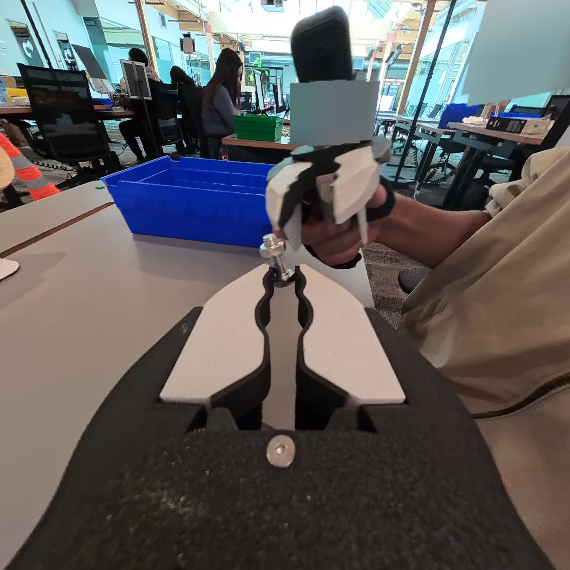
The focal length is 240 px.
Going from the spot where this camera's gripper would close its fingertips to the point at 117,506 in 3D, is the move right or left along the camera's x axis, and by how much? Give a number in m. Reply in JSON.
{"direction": "left", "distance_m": 0.028}

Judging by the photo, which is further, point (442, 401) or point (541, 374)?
point (541, 374)

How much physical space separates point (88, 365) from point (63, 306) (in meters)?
0.117

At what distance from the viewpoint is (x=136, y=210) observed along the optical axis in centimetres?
42.3

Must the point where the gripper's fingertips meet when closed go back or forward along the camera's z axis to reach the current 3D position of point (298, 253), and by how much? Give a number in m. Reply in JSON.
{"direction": "forward", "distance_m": 0.295}

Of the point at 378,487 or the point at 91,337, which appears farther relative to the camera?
the point at 91,337

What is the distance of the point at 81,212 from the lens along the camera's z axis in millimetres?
530

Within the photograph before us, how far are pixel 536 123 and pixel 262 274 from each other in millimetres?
2413

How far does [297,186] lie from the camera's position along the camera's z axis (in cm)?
16.7

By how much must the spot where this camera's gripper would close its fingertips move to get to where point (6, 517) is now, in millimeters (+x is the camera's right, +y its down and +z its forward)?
(-178, 159, 11)

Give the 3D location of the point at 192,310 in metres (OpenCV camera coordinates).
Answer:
(-0.036, 0.010, 0.093)

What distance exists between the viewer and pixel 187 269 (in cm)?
38.0

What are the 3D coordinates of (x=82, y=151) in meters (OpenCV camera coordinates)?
(-1.904, -1.254, 2.248)

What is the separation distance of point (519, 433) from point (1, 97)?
10.844 feet

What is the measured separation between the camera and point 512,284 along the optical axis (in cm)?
25.6

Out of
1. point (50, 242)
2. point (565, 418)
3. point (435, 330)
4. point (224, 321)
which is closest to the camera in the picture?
point (224, 321)

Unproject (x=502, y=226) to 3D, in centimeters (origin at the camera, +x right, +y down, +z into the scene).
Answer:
(25.9, -7.0, 28.4)

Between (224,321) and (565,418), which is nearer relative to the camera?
(224,321)

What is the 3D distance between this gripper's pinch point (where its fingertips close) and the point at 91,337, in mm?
257

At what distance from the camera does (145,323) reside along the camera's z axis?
28.7cm

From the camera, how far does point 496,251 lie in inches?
11.28

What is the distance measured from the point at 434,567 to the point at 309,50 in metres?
0.265

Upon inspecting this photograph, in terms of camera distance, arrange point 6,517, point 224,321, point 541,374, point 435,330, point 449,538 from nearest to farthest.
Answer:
point 449,538 → point 224,321 → point 6,517 → point 541,374 → point 435,330

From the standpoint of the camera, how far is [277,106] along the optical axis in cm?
314.9

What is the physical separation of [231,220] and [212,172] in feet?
0.742

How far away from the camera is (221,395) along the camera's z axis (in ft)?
0.208

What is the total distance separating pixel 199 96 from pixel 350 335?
257.2cm
